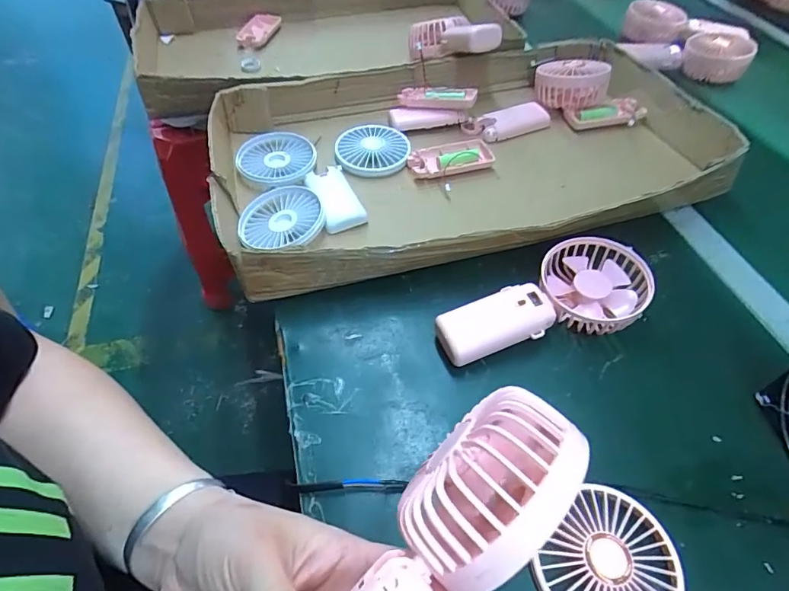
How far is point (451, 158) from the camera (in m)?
0.519
